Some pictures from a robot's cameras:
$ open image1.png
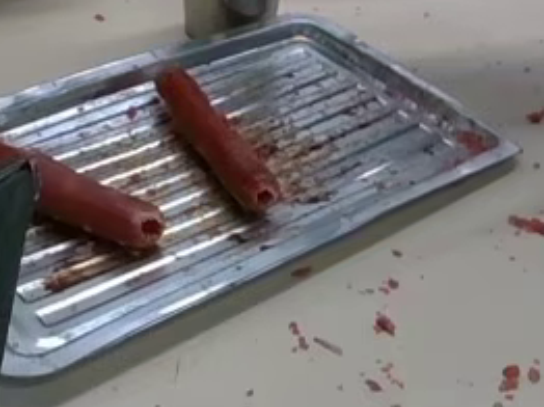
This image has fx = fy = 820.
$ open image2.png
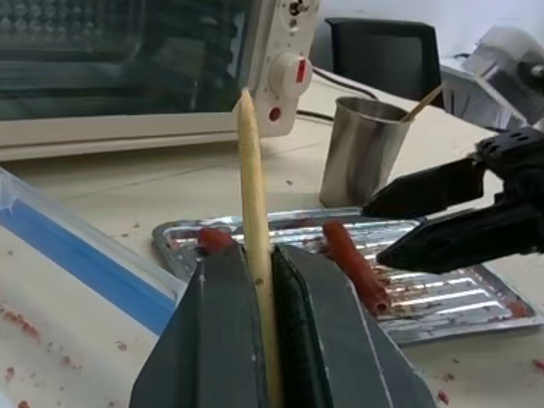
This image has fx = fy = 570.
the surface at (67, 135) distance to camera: 388 mm.
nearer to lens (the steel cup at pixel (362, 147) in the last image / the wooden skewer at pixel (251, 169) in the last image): The wooden skewer.
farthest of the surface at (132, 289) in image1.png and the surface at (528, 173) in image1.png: The surface at (528, 173) in image1.png.
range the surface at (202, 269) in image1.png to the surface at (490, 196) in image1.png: 118 mm.
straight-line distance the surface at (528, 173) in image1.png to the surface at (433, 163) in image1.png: 37 mm.
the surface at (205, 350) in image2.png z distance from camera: 65 mm.
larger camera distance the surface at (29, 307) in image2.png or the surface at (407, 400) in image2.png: The surface at (29, 307) in image2.png.
